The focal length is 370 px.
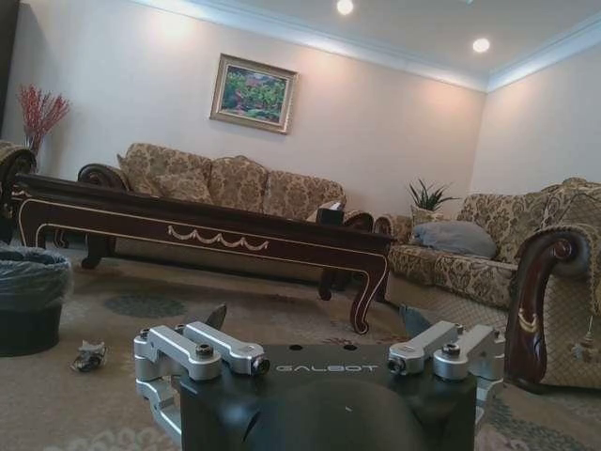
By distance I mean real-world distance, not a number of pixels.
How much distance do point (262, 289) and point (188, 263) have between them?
0.64m

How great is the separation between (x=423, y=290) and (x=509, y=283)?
0.63 metres

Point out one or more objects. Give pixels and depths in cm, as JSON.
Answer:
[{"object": "bin", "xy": [33, 292], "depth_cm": 97.7}, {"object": "wrapper", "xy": [89, 355], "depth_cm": 96.7}, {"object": "table", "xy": [208, 230], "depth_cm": 159.2}]

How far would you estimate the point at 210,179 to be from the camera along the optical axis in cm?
323.7

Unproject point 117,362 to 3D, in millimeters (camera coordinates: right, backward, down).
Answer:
(-508, -1041, 382)

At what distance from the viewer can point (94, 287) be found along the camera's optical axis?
1770mm

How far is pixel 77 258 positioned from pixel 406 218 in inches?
86.76

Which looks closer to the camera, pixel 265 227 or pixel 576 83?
pixel 265 227

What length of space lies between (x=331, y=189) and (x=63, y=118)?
2488 millimetres

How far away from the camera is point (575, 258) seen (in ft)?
4.09

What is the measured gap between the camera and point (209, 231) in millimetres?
1594

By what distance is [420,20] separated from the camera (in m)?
3.19

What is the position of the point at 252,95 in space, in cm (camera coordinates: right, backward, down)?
(-41.8, -352.6, -128.4)

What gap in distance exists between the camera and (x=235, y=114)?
351.2cm

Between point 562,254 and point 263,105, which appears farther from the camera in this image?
point 263,105

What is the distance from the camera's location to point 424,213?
8.344 feet

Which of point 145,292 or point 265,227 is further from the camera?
point 145,292

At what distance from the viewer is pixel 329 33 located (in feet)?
11.93
